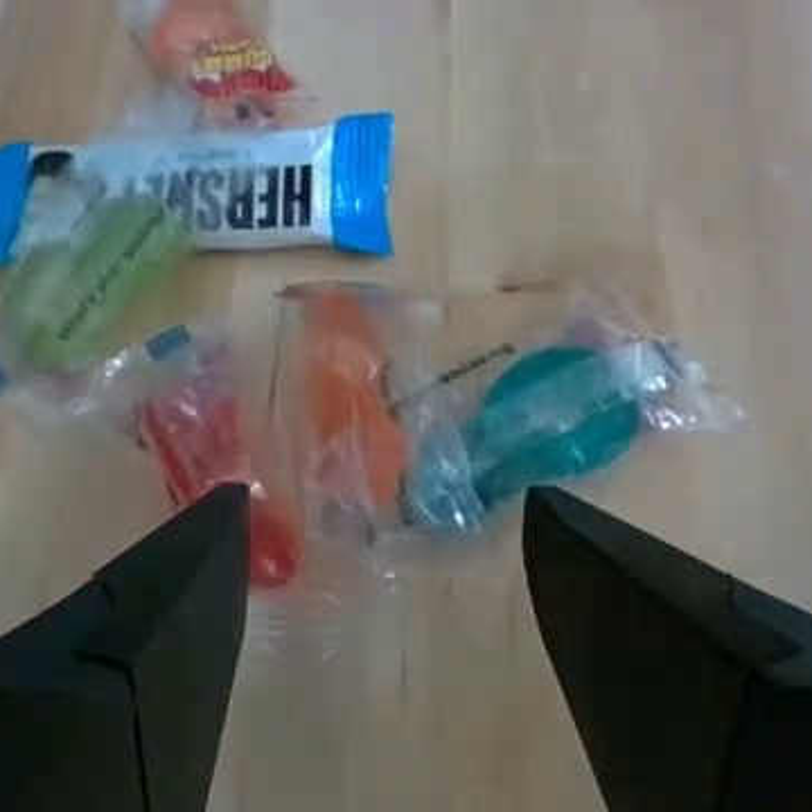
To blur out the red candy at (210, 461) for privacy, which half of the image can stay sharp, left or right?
Right

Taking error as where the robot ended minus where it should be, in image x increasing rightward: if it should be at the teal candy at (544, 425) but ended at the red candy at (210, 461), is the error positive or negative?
Negative

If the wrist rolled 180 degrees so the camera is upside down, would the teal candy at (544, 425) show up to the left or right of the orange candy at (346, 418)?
Left

